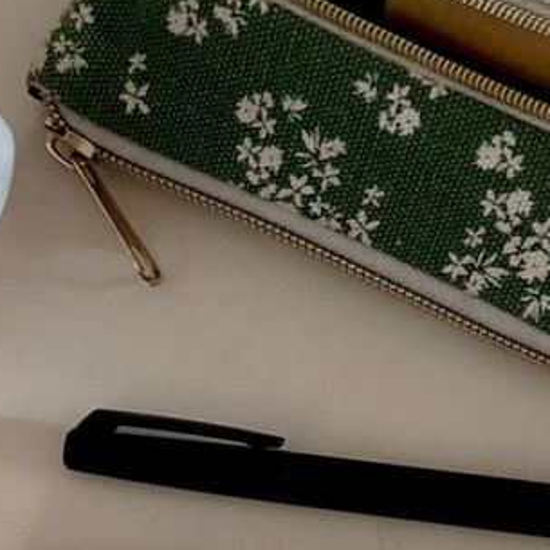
width of the pen clip? Reply in plain English.
Answer: The estimated width of the pen clip is 0.005 m.
How long is the zipper pull at (98, 190) physically? Reply in plain English.
Answer: The longest side of the zipper pull at (98, 190) is approximately 0.038 m.
dist the pen clip at (154, 431) to the zipper pull at (98, 190)? Reply in plain English.
Answer: Measured point to point, the pen clip at (154, 431) and the zipper pull at (98, 190) are 0.045 m apart.
What's the distance from my viewpoint to the pen clip? Reply in plain English.
Answer: From where the picture was taken, the pen clip is about 0.381 m away.
